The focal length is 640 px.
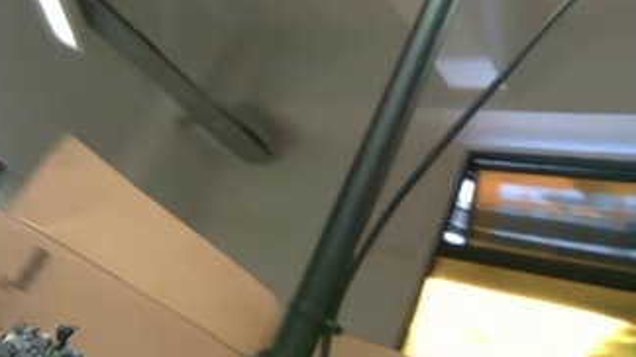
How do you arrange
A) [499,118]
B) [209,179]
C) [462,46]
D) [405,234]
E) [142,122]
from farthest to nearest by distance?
[209,179] → [142,122] → [405,234] → [499,118] → [462,46]

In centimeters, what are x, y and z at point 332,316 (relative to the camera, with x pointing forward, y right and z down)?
(29.1, 0.7, 6.1)

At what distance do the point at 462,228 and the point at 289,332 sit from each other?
3.222m

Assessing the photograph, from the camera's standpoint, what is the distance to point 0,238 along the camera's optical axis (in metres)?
0.974

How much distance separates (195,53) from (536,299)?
2.624 metres

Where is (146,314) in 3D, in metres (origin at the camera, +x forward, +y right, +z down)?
(1.189, -0.301, 0.240)

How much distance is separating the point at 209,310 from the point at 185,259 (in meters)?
0.127

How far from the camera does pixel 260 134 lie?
14.585 feet

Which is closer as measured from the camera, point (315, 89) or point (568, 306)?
point (568, 306)

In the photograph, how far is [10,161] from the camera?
3971 millimetres

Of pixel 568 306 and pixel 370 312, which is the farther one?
pixel 370 312

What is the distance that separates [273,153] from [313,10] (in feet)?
3.644

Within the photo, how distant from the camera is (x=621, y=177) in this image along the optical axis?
119.03 inches

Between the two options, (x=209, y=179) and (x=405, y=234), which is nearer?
(x=405, y=234)

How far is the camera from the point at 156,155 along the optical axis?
15.042 ft

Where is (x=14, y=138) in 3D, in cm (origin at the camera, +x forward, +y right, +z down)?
(397.3, -179.8, -25.0)

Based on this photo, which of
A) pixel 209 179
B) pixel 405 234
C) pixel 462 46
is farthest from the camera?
pixel 209 179

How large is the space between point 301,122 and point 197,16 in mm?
1022

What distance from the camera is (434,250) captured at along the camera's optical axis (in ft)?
11.020

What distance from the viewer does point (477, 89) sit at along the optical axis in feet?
10.075

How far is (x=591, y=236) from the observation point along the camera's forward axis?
296.8 centimetres

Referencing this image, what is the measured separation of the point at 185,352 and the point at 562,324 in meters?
2.084

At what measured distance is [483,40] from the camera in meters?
2.804
